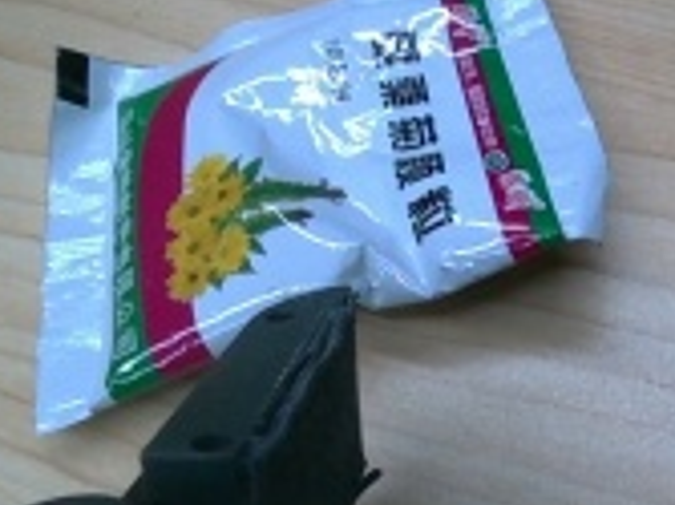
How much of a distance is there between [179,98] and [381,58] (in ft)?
0.103

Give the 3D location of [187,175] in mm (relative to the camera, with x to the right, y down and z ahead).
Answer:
(-20, -11, 132)

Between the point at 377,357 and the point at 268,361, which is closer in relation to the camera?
the point at 268,361

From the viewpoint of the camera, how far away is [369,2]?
14.9 cm

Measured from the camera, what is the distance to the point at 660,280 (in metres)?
0.115

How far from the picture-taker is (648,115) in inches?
5.20

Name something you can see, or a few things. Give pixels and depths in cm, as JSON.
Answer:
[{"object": "sachet", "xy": [309, 191], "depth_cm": 12.4}]

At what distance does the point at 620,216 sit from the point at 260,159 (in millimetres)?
52

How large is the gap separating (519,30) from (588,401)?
6.1 centimetres

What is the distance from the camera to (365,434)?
0.375ft

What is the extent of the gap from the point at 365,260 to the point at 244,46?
0.053 meters

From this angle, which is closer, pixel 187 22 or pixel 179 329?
pixel 179 329

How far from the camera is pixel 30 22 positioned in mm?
181

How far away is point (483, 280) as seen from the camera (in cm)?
12.3

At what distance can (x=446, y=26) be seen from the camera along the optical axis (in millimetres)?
141

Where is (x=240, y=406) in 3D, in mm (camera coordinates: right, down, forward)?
(-7, 12, 73)

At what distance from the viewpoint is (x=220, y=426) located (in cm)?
7.0

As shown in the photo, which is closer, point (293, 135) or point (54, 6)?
point (293, 135)
